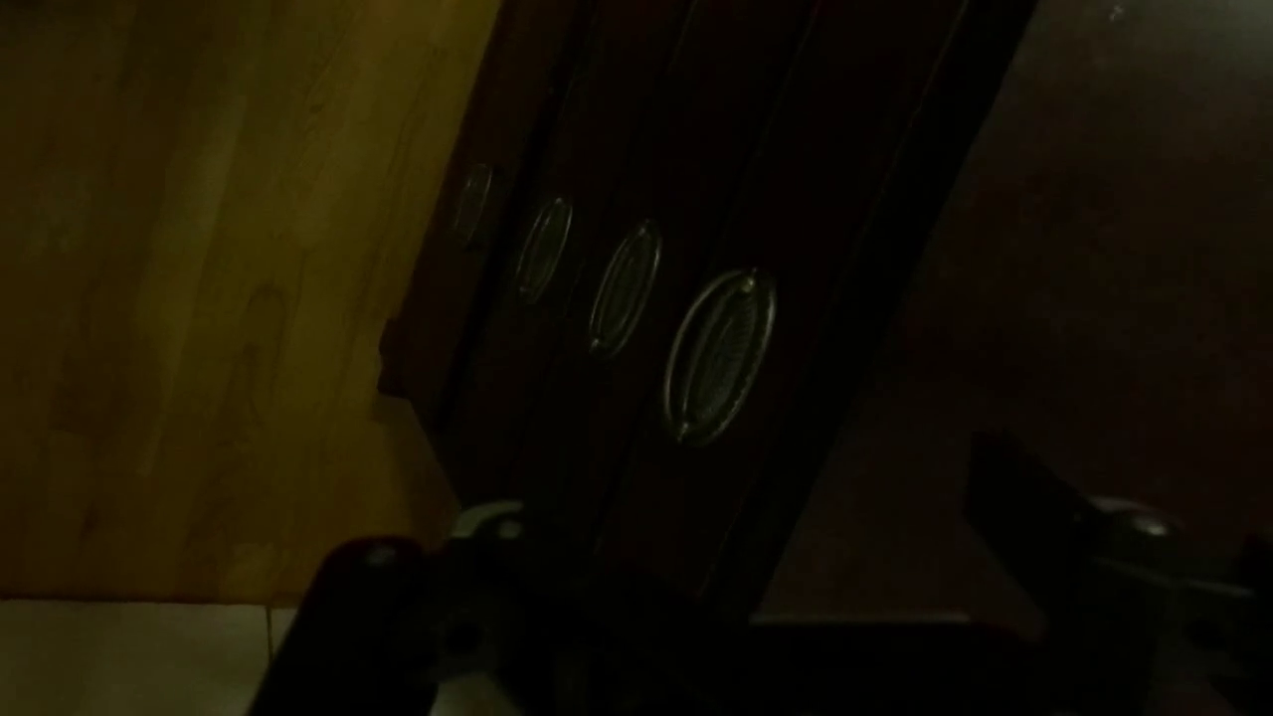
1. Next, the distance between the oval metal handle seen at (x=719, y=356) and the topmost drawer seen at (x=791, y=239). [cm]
7.3 cm
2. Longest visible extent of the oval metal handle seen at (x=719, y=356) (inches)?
4.1 in
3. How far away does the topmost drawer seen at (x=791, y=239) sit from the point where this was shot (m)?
0.372 m
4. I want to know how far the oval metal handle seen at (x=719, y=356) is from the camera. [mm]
396 mm
